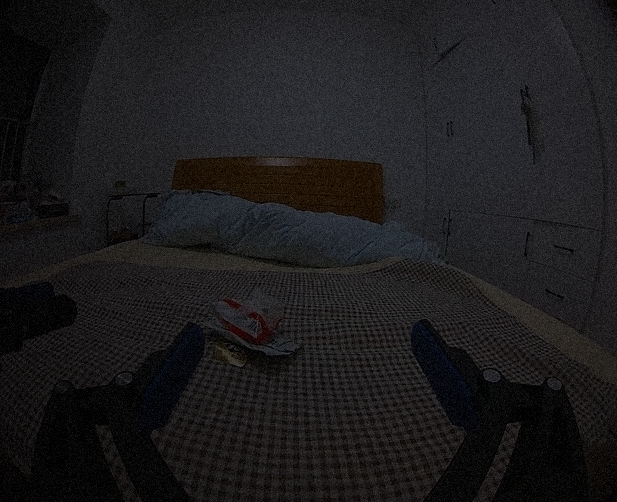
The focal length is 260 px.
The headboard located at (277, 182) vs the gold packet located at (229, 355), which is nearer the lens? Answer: the gold packet
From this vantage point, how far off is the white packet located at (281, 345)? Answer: 0.407 metres
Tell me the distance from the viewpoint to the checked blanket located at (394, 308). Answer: 0.594 metres
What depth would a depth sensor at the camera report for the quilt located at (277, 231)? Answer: 0.976 metres
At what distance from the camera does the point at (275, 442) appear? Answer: 0.211 metres
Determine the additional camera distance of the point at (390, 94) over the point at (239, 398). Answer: 1.694 metres
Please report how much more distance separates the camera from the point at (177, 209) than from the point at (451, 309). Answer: 0.735 metres
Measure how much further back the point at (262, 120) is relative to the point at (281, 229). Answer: 0.995 metres
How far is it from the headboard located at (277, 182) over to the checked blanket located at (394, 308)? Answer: 1.630 metres
